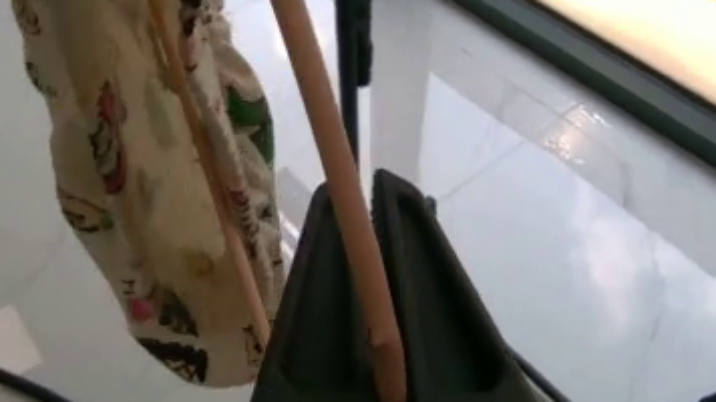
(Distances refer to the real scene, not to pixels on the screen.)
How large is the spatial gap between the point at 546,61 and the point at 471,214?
1.163 ft

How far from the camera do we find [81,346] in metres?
0.962

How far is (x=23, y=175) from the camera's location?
1118 mm

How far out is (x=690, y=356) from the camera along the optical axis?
2.983 ft

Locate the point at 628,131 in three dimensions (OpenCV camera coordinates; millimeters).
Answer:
(447, -115, 1120)

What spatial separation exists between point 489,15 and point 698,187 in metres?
0.483

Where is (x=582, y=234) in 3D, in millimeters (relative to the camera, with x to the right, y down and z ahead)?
(340, 51, 1024)

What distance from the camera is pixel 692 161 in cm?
108.0

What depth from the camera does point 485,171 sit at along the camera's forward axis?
109.8cm

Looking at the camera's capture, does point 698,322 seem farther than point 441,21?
No

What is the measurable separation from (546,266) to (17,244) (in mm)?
855

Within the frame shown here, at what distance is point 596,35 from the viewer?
1200 mm

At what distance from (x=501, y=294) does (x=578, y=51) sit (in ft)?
1.569

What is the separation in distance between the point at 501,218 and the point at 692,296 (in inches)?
11.27

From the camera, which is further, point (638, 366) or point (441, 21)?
point (441, 21)

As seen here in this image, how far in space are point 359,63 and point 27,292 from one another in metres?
0.673

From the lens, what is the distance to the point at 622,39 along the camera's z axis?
1184 millimetres

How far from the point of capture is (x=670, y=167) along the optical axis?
3.537 ft

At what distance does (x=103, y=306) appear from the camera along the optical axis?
997 mm

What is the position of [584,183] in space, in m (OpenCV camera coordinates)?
(0.359, -0.027, 1.074)
